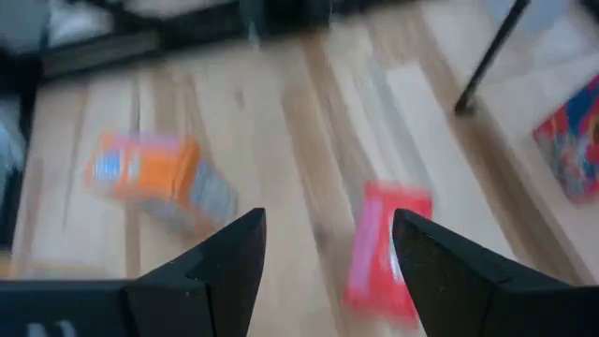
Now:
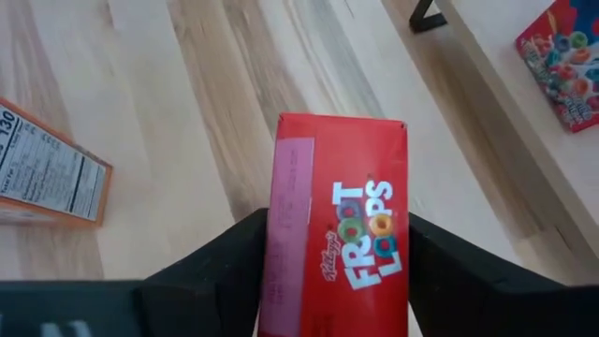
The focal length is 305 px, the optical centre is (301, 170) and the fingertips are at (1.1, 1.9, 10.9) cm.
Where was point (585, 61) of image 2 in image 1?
[577, 155]
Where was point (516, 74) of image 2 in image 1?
[531, 156]
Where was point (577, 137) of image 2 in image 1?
[578, 208]
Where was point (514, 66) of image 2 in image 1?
[530, 151]
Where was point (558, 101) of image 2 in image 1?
[563, 180]
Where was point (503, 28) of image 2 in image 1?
[522, 121]
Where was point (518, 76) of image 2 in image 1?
[534, 158]
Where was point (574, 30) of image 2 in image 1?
[568, 132]
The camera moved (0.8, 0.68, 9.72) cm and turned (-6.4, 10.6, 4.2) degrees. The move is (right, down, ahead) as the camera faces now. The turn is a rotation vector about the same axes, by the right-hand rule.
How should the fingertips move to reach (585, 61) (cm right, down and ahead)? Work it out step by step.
Match in image 1: (577, 155)
Lens distortion: small
With the camera's turn undone = (577, 155) rotated by (6.4, -10.6, -4.2) degrees = (488, 109)
Parallax in x = 488 - 585 = -97 px
Pixels from centre = 488 - 301 = 187 px
Depth = (focal length × move right - pixels from centre × move ahead) / parallax = (305 × 0.8 - 187 × 9.72) / (-97) = (244 - 1817.64) / (-97) = -1573.64 / (-97) = 16.2 cm
Right of the camera = (x - centre x) × depth / focal length = (585 - 301) × 16.2 / 305 = 15.1 cm
Down from the camera = (y - centre y) × depth / focal length = (61 - 170) × 16.2 / 305 = -5.8 cm
Offset = (right, down, depth) - fingertips = (15.1, -5.8, 16.2) - (1.1, 1.9, 10.9) = (14.0, -7.7, 5.3) cm
Between the fingers? no
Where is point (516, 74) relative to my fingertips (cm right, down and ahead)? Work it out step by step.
Match in image 1: (531, 156)
Lens distortion: small
With the camera's turn undone = (531, 156) rotated by (6.4, -10.6, -4.2) degrees = (452, 112)
Parallax in x = 452 - 516 = -64 px
Pixels from centre = 452 - 301 = 151 px
Depth = (focal length × move right - pixels from centre × move ahead) / parallax = (305 × 0.8 - 151 × 9.72) / (-64) = (244 - 1467.72) / (-64) = -1223.72 / (-64) = 19.1 cm
Right of the camera ≈ 13.6 cm
Down from the camera ≈ -6.1 cm
Offset = (right, down, depth) - fingertips = (13.6, -6.1, 19.1) - (1.1, 1.9, 10.9) = (12.5, -8.0, 8.2) cm
Between the fingers? no
